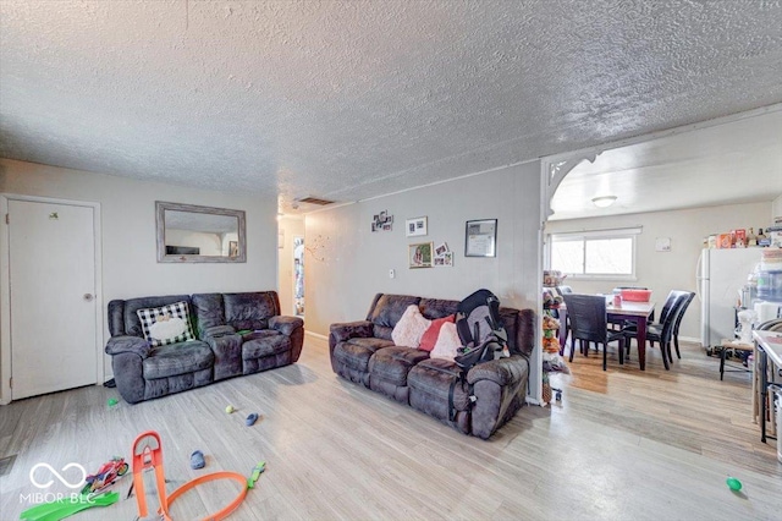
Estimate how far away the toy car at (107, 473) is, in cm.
190.6
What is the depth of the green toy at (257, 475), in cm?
195.6
